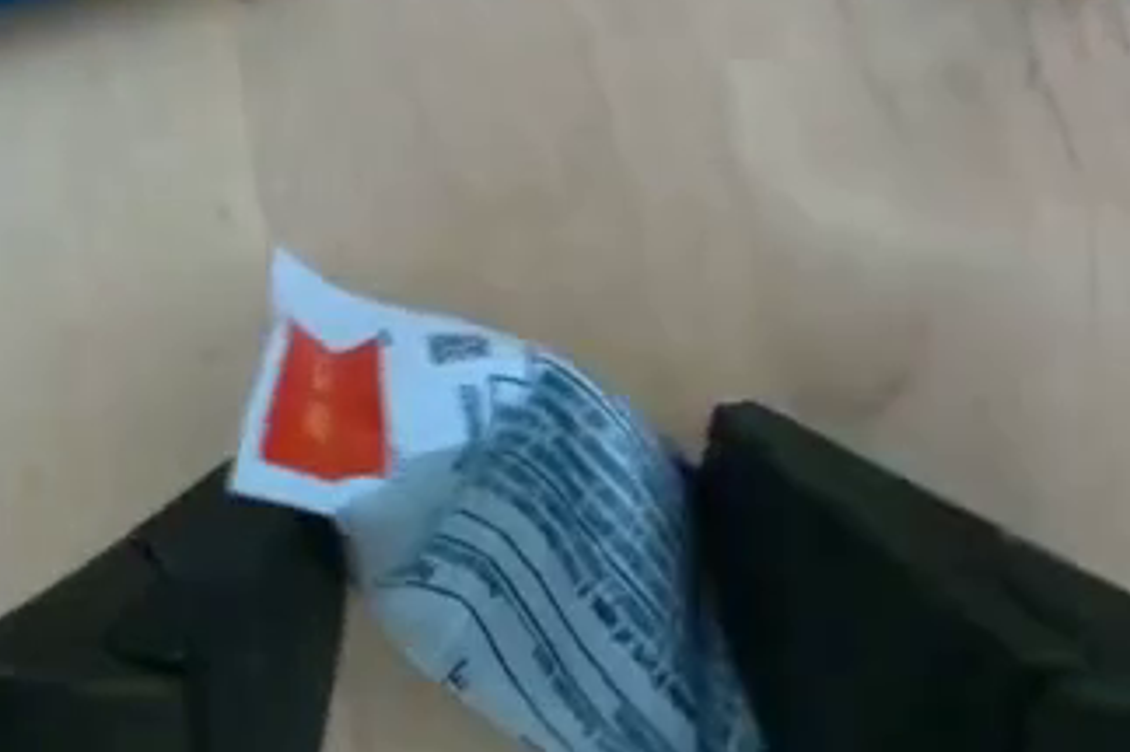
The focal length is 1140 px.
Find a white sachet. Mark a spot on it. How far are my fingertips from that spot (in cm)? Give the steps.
Where the fingertips would meet: at (520, 442), depth ≈ 10.9 cm
White sachet: at (509, 501), depth ≈ 8.1 cm
Forward = object depth - fingertip depth = 8.1 - 10.9 = -2.8 cm
Right of the fingertips ≈ -0.4 cm
Down from the fingertips ≈ 0.0 cm
Straight-line distance = √(forward² + right² + down²) = √((-2.8)² + (-0.4)² + 0.0²) = 2.8 cm
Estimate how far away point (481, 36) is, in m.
0.091
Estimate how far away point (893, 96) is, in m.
0.089
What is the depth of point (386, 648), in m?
0.092
